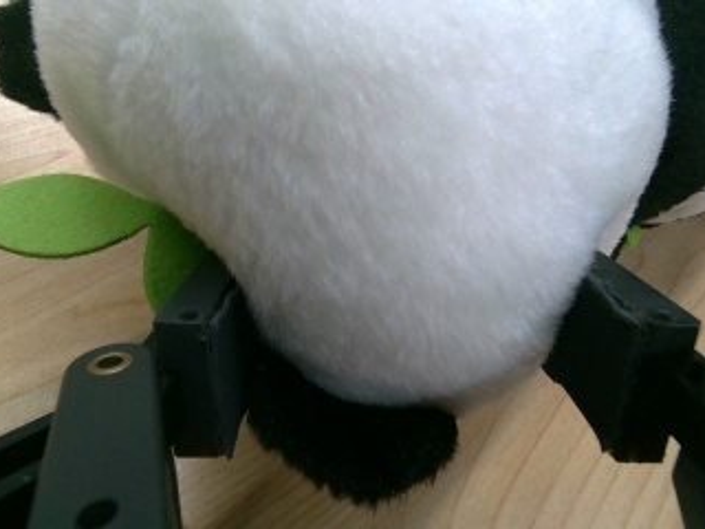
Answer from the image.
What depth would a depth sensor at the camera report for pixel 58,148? Around 15.9 centimeters
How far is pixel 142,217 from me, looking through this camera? Around 13.6 centimeters
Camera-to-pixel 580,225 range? Around 7.2 centimeters
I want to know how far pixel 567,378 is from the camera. Around 8.0 centimeters
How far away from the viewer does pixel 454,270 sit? Around 6.8 centimeters
